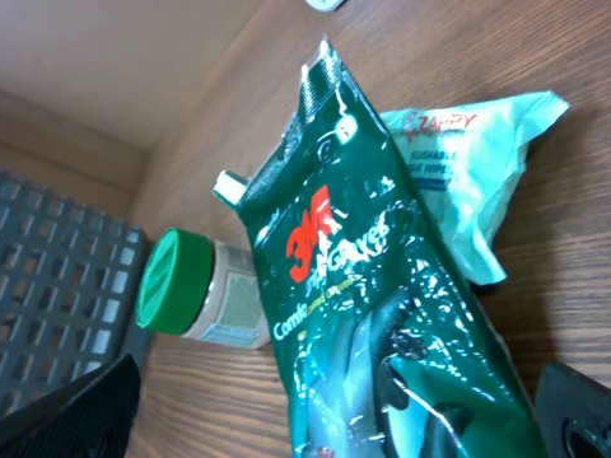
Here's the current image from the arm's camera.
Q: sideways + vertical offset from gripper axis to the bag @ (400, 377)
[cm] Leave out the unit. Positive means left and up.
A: [-2.4, -4.7]
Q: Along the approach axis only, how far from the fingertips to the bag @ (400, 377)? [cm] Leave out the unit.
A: 4.9
